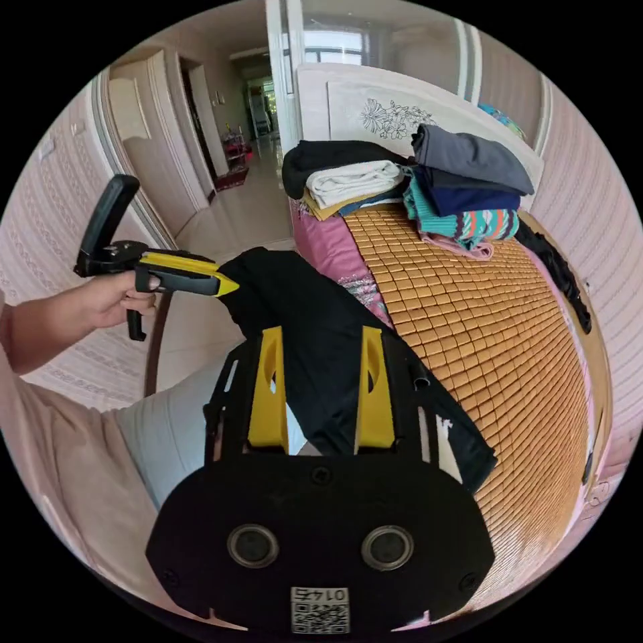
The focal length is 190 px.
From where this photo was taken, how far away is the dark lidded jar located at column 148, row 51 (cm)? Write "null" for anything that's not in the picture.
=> null
I'd like the distance from the camera to the point at column 466, row 234. [cm]
=> 36.3 centimeters.
Next, the distance between the woven mat located at column 468, row 321 and the point at column 273, row 490. [cm]
Write "null" for anything that's not in the picture.
=> 46.4 centimeters.
